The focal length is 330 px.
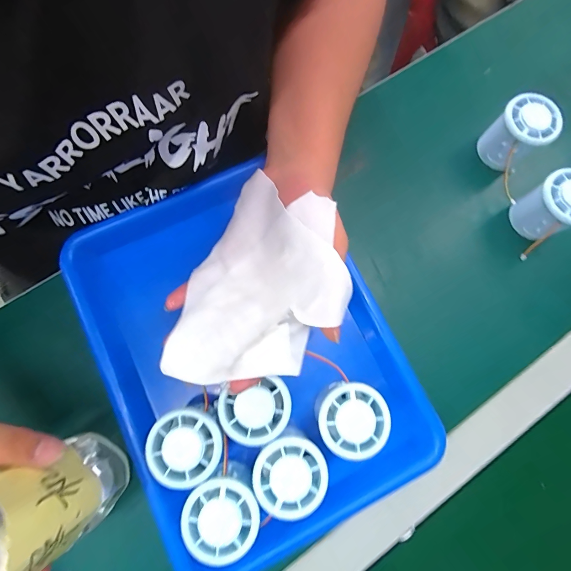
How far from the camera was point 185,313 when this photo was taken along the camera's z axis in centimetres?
26.3

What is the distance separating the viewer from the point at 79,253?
31.8cm

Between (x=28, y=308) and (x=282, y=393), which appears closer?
(x=282, y=393)

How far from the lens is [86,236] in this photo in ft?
1.046

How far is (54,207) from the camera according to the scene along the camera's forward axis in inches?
11.95

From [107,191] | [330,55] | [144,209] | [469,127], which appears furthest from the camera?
[469,127]

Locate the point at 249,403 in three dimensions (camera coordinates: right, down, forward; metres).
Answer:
(-0.029, 0.094, 0.266)

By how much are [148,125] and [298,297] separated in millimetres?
161

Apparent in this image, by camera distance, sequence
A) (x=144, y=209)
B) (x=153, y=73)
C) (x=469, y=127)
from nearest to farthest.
(x=153, y=73)
(x=144, y=209)
(x=469, y=127)

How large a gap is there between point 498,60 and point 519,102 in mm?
136

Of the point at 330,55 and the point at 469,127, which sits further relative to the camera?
the point at 469,127

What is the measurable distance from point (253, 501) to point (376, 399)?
0.403ft

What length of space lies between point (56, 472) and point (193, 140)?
26.6cm

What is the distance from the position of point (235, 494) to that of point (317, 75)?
33.5 centimetres

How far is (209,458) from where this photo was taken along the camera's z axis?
257mm

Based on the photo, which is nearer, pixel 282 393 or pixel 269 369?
pixel 269 369

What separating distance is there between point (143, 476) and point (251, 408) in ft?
0.369

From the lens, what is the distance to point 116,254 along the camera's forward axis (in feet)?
1.111

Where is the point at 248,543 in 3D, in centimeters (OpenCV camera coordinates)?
(-2.8, 19.1, 24.6)

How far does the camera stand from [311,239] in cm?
22.2

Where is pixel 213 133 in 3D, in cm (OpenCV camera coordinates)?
(-5.8, -12.3, 26.7)

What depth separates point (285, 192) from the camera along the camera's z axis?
0.242 metres

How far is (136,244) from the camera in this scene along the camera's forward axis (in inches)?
13.78
